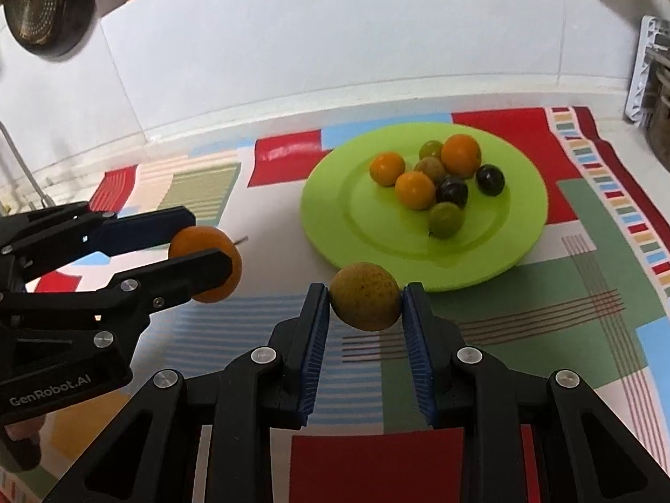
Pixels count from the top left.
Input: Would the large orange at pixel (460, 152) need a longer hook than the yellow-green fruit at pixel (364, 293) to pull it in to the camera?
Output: Yes.
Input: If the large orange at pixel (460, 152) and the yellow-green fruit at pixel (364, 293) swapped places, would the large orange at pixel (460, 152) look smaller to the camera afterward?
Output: No.
